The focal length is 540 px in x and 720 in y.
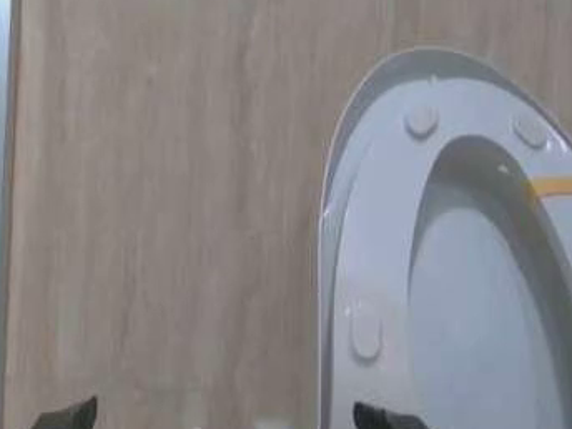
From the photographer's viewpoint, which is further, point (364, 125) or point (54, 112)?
point (54, 112)

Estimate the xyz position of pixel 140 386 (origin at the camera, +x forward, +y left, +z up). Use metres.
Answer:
(0.769, 0.217, -0.190)

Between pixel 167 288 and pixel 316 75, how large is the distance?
35.1cm

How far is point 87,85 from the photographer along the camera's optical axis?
789 millimetres

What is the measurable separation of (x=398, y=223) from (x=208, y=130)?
35.2 centimetres

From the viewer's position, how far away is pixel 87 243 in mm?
767

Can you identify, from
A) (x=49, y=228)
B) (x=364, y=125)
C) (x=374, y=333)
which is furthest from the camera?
(x=49, y=228)

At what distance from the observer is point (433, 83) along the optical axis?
26.72 inches

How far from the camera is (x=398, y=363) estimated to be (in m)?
0.541

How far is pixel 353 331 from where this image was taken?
20.93 inches

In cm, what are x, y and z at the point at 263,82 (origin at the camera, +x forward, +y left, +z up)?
(87.0, 4.1, 15.7)

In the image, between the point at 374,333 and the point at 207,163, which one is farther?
the point at 207,163

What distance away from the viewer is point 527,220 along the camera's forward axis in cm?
67.4

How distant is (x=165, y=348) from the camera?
78.6cm

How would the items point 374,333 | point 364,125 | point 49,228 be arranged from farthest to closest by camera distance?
point 49,228 > point 364,125 > point 374,333

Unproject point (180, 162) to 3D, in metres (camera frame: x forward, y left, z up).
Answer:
(0.821, 0.166, 0.060)

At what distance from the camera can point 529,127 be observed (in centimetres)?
67.4

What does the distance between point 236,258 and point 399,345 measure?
1.128ft

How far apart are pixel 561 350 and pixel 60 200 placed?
66.1 centimetres

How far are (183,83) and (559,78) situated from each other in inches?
25.39

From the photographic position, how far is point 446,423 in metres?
0.624

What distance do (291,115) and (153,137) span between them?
0.221 meters
